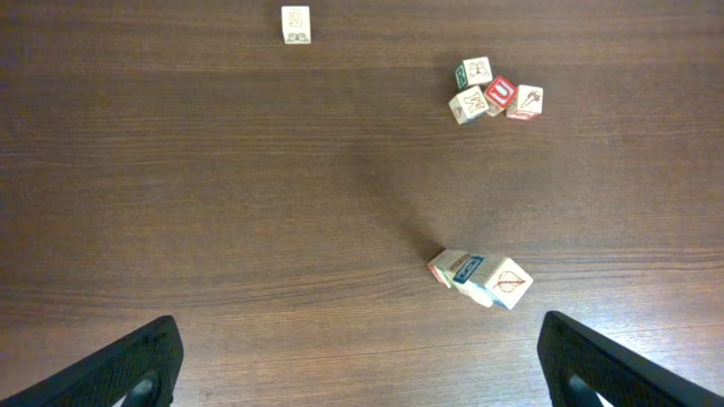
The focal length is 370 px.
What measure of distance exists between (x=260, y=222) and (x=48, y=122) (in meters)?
0.257

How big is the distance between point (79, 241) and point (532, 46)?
1.914ft

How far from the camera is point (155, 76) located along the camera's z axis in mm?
417

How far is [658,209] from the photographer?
0.470 m

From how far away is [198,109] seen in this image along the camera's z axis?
1.376ft

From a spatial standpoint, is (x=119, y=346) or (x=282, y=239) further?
(x=282, y=239)

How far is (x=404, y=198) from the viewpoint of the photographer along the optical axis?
0.437 m

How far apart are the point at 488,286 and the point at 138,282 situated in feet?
1.190

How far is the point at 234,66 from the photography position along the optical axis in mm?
427

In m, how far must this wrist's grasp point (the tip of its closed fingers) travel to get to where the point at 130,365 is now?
0.051

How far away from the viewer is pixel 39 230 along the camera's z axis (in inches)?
15.47

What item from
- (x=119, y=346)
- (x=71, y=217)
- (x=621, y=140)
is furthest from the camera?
(x=621, y=140)

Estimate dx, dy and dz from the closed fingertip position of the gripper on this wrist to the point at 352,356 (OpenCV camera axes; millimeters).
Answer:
(-11, 140, 323)

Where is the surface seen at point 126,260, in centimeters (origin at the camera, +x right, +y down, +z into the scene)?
(-26.0, 6.2, 40.0)

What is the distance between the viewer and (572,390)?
0.082m

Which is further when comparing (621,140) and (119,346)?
(621,140)

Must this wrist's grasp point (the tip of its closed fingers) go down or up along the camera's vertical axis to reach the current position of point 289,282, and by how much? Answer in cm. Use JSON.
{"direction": "down", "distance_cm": 5.4}

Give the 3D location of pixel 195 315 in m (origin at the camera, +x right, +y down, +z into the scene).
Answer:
(-0.185, 0.123, 0.404)

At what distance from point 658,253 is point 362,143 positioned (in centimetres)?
40.5

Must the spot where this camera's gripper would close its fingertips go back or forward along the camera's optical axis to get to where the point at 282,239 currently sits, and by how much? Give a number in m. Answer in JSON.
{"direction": "forward", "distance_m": 0.324}

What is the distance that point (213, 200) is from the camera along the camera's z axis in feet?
1.358

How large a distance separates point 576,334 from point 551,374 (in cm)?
1.6

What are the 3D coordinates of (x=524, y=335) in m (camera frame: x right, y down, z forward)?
(0.195, 0.158, 0.441)

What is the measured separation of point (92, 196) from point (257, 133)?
0.630 feet

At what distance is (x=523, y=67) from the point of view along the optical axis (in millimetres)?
464

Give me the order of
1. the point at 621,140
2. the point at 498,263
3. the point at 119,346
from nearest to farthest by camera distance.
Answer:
1. the point at 119,346
2. the point at 498,263
3. the point at 621,140
